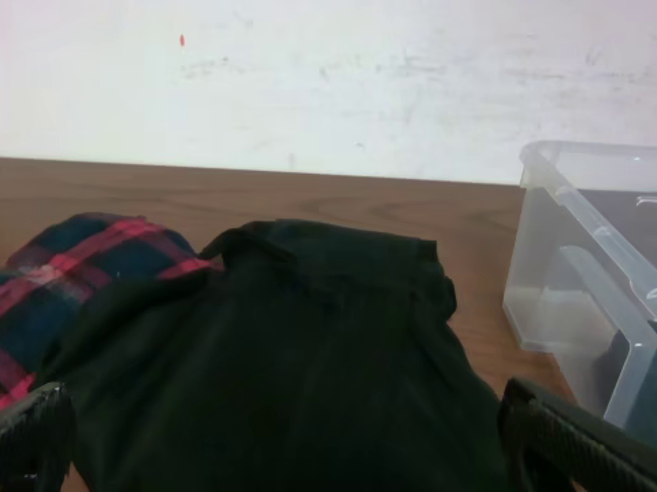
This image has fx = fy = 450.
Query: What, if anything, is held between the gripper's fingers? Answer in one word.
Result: Nothing
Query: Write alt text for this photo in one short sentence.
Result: Dark and plaid fabric lies on a wooden surface beside a clear plastic bin, seen between two gripper fingers.
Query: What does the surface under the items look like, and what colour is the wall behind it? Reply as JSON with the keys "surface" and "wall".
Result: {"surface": "brown wood grain", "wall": "white"}
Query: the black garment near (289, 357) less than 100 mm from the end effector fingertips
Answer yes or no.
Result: No.
